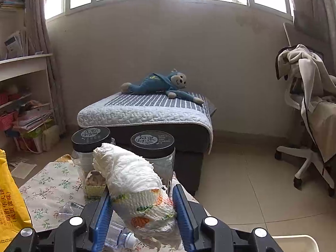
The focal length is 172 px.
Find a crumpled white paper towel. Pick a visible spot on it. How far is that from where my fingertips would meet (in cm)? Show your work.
Where the fingertips would meet: pixel (146, 194), depth ≈ 12.9 cm
Crumpled white paper towel: pixel (139, 184), depth ≈ 9.9 cm
Forward = object depth - fingertip depth = 9.9 - 12.9 = -3.0 cm
Right of the fingertips ≈ -0.4 cm
Down from the fingertips ≈ -1.4 cm
Distance = sqrt(forward^2 + right^2 + down^2) = sqrt((-3.0)^2 + (-0.4)^2 + (-1.4)^2) = 3.3 cm
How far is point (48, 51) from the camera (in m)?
1.017
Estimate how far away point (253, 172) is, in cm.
85.7
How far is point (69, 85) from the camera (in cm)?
123.6
